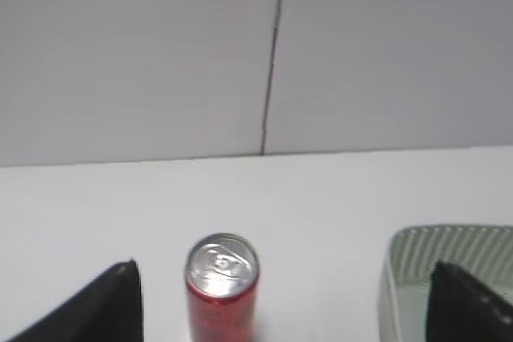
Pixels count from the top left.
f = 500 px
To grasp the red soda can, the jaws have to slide left.
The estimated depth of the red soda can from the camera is 0.360 m.
